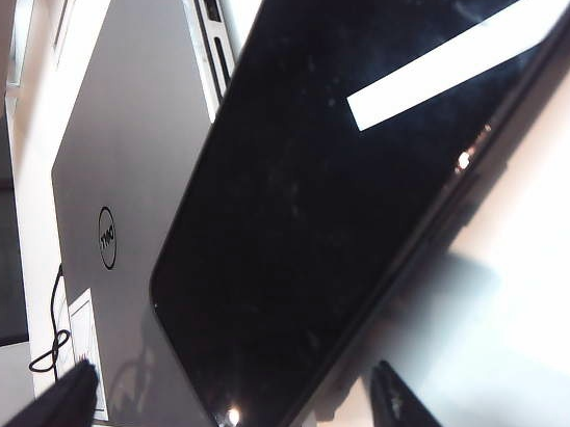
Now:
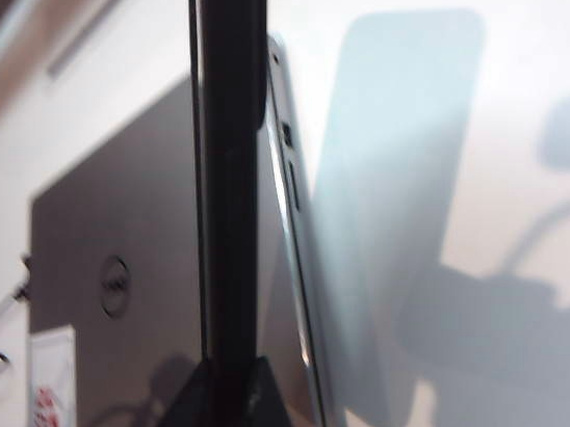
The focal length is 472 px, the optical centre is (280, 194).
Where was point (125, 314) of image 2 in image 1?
[117, 264]
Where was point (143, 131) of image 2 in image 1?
[102, 64]
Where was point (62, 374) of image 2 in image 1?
[89, 338]
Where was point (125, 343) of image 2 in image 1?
[121, 295]
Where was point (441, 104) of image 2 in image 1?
out of view
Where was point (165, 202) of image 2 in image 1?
[126, 132]
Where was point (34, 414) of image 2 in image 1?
hidden
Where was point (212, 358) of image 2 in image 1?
on the gripper
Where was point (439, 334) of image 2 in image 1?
hidden
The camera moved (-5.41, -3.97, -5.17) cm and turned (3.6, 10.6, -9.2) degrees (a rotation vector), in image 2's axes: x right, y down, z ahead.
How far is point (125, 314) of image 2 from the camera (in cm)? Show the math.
In image 1: (117, 264)
Lens distortion: small
Corrected for the turn = (117, 264) rotated by (-3.6, -10.6, 9.2) degrees = (-4, 265)
Disparity in x = -4 - 125 = -129 px
Pixels from centre = -4 - 280 = -284 px
Depth = (focal length * move right - pixels from centre * move ahead) / disparity = (472 * (-5.41) - (-284) * (-5.17)) / (-129) = (-2553.52 - 1468.28) / (-129) = -4021.8 / (-129) = 31.2 cm
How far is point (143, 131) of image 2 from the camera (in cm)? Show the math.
In image 1: (102, 64)
Lens distortion: small
Corrected for the turn = (102, 64) rotated by (-3.6, -10.6, 9.2) degrees = (22, 50)
Disparity in x = 22 - 143 = -121 px
Pixels from centre = 22 - 280 = -258 px
Depth = (focal length * move right - pixels from centre * move ahead) / disparity = (472 * (-5.41) - (-258) * (-5.17)) / (-121) = (-2553.52 - 1333.86) / (-121) = -3887.38 / (-121) = 32.1 cm
